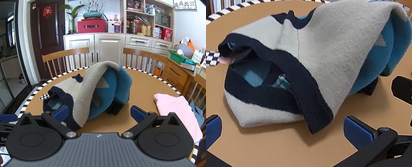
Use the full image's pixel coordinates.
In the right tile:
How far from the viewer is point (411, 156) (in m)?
0.070

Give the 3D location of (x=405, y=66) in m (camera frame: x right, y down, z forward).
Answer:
(0.301, -0.048, 0.539)

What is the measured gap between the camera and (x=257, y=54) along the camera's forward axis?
14.74 inches

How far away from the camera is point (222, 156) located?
24.4 centimetres

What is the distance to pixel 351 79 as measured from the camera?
0.921 ft

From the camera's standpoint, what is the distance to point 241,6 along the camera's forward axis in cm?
58.0

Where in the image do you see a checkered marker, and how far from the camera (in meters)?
(208, 58), 0.376 meters

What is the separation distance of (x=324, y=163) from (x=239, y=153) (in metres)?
0.129

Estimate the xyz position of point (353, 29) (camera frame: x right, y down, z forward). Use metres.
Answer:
(0.070, -0.082, 0.285)

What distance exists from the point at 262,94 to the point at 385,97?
0.920ft

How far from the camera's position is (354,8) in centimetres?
30.2

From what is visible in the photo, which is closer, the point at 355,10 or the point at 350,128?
the point at 350,128

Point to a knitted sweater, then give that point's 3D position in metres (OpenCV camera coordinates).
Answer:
(321,52), at (0.023, -0.053, 0.327)

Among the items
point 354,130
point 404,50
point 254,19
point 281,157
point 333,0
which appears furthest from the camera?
point 333,0

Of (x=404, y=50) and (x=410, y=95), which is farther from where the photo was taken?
(x=404, y=50)

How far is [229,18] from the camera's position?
51.0 centimetres

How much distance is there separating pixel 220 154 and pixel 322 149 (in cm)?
15.7

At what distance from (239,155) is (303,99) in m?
0.130

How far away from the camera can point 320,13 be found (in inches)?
14.38
